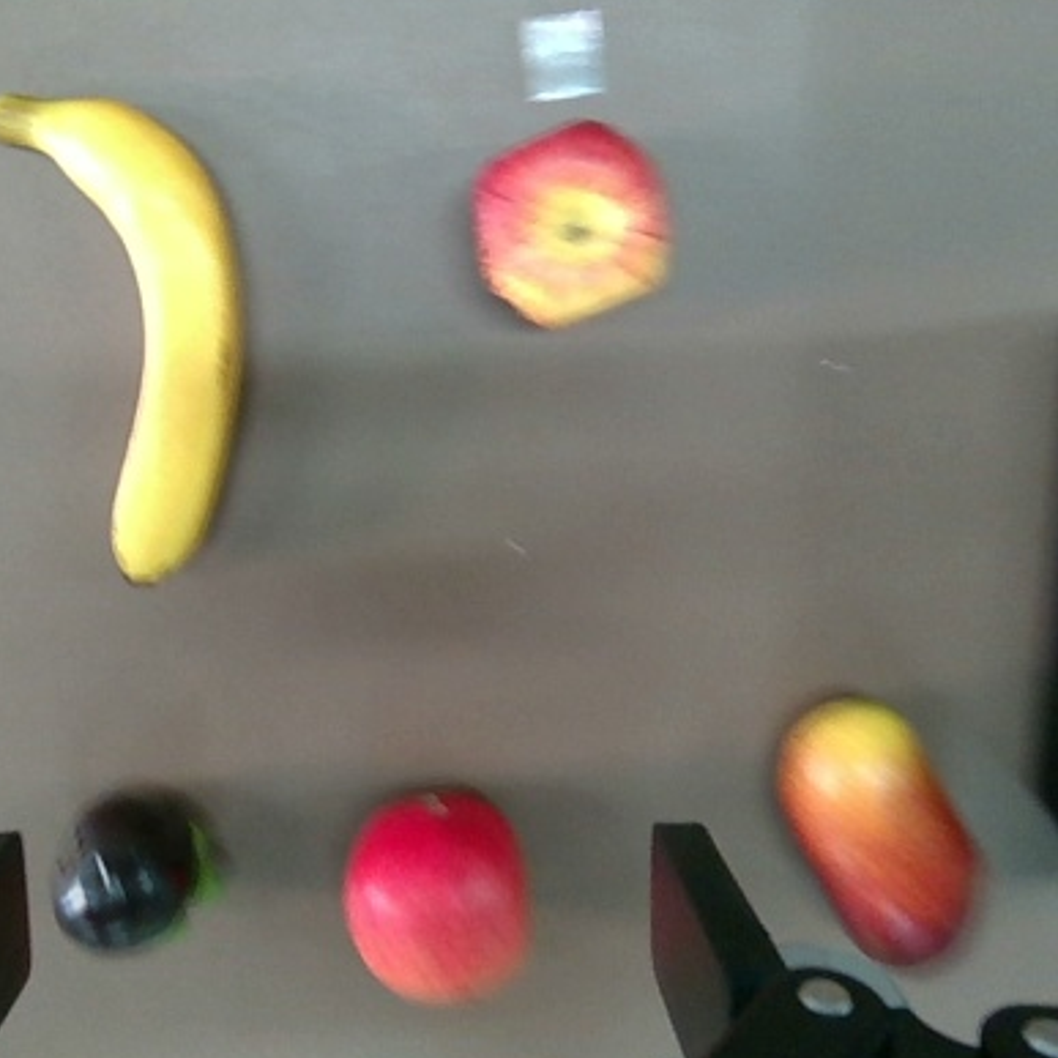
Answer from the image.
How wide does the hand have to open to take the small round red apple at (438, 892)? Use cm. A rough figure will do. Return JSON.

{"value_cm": 8}

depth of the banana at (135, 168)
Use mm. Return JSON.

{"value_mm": 377}

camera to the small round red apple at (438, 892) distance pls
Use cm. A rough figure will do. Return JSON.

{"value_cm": 41}

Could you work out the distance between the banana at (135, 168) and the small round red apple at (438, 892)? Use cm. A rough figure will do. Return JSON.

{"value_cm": 29}

